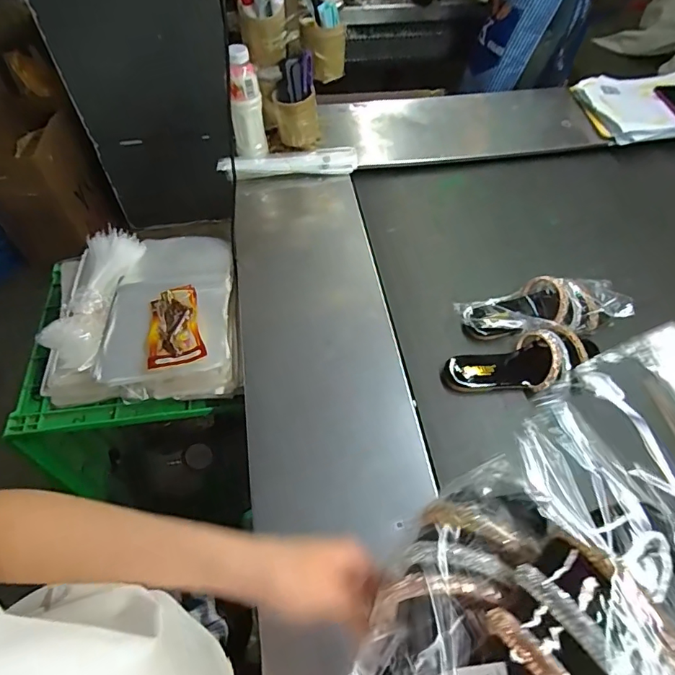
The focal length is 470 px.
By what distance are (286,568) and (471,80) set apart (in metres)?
1.500

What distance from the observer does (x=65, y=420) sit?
764mm

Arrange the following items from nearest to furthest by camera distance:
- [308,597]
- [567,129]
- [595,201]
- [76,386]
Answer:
[308,597] → [76,386] → [595,201] → [567,129]

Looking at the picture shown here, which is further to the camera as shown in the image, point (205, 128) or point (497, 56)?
point (205, 128)

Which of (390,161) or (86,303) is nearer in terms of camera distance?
(86,303)

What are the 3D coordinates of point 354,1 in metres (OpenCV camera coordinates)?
(0.051, -1.014, 1.425)

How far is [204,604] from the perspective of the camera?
570mm

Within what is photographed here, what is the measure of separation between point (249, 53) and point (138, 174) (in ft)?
3.486

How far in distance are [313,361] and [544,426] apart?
49.2 centimetres

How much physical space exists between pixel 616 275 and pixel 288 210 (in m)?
0.641

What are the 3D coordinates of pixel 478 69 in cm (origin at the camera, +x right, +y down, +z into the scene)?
(41.3, -78.5, 138.2)

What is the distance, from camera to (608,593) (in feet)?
0.882

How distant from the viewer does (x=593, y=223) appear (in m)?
0.932

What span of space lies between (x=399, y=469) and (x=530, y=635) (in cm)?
36.2

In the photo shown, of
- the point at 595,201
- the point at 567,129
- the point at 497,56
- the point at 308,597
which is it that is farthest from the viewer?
the point at 497,56

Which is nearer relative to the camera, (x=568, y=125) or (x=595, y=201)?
(x=595, y=201)

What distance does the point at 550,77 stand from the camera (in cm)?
142.0

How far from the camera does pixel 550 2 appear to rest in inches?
47.32

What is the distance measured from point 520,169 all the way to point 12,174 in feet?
5.037

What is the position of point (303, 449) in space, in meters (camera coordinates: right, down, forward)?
(-0.048, 0.160, 0.673)

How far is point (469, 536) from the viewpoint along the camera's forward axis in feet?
1.043

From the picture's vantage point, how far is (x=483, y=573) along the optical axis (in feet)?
1.025

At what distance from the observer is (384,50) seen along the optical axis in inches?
62.67
